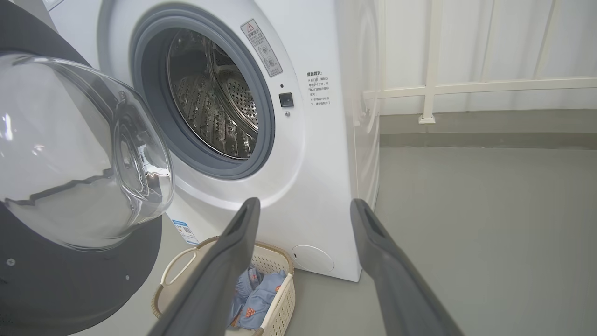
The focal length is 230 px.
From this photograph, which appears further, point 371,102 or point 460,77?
point 460,77

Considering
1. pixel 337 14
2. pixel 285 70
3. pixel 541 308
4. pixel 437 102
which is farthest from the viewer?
pixel 437 102

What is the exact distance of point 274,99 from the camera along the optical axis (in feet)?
1.262

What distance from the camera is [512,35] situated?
845mm

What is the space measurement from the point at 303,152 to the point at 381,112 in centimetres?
102.6

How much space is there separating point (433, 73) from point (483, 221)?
71.6 centimetres

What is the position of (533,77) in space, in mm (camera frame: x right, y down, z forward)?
(961, -439, 882)

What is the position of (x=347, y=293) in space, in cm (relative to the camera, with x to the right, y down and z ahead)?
(12.4, 26.6, 56.6)

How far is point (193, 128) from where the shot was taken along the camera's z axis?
0.619 m

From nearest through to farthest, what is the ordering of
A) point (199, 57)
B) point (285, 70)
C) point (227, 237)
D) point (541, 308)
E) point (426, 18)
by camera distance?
1. point (227, 237)
2. point (285, 70)
3. point (541, 308)
4. point (199, 57)
5. point (426, 18)

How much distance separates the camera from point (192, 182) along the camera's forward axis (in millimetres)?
602

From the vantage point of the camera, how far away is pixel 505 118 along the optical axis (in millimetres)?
985

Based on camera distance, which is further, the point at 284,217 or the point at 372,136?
the point at 372,136

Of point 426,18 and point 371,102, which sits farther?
point 426,18

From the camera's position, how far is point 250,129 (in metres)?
0.830

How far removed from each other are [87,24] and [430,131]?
1.181 meters

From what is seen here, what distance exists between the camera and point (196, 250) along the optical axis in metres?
0.602

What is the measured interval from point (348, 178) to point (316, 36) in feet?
0.709

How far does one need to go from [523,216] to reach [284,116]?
0.742 m

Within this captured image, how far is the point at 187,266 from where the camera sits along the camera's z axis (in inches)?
22.69

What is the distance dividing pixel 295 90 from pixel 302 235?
311mm

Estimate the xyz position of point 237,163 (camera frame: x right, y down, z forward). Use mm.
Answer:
(-146, -54, 554)

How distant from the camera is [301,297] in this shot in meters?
0.579
